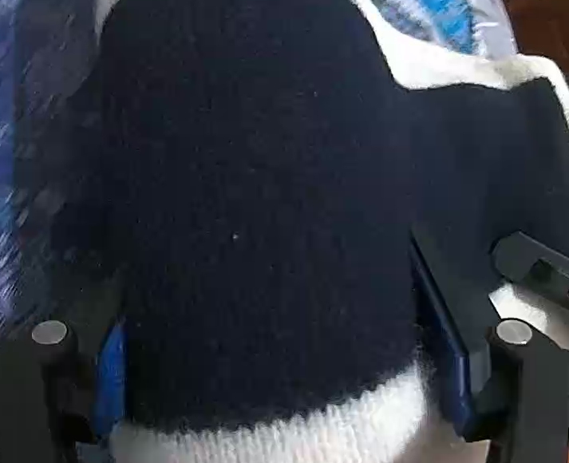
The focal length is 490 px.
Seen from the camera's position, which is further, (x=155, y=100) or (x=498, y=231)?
(x=498, y=231)

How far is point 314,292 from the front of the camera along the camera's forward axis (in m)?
0.086

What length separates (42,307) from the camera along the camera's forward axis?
0.180 meters

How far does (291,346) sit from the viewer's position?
84 millimetres

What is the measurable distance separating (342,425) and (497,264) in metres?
0.125

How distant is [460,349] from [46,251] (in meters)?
0.166

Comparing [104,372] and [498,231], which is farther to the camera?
[498,231]

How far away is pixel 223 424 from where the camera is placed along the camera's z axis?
81 mm

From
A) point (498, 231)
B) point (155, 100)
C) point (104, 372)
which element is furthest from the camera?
point (498, 231)

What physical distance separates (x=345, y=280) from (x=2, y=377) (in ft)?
0.198

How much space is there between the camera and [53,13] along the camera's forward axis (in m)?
0.213

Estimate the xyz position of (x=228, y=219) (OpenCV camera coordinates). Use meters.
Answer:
(-0.010, -0.002, 0.089)

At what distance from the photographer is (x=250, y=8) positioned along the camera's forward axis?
102mm

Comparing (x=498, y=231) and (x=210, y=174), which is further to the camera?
(x=498, y=231)

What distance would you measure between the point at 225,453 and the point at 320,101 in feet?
0.232

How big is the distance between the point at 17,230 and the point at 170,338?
0.431ft

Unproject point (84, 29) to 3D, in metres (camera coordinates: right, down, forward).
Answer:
(-0.103, -0.098, 0.218)

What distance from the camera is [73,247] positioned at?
0.634 ft

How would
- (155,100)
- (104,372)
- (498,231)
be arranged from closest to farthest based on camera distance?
(104,372)
(155,100)
(498,231)

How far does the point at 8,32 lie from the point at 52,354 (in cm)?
20.1

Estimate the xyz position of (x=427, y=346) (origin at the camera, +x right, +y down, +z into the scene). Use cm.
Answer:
(2.8, 2.4, 9.3)

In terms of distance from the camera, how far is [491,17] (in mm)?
656

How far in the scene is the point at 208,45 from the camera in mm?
99
